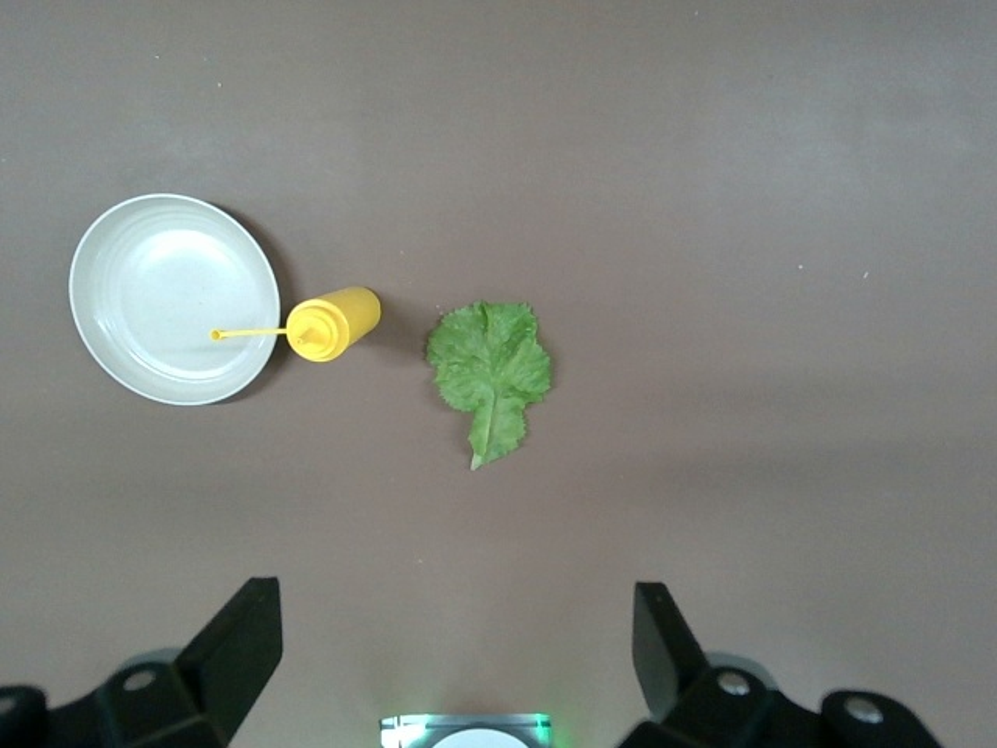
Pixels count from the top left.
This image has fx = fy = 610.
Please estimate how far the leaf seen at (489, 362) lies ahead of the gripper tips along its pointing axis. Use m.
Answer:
about 0.425 metres
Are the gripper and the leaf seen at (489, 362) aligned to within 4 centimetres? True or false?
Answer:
true
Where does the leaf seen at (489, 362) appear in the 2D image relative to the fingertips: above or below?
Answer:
above
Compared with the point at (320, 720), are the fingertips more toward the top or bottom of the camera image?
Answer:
top
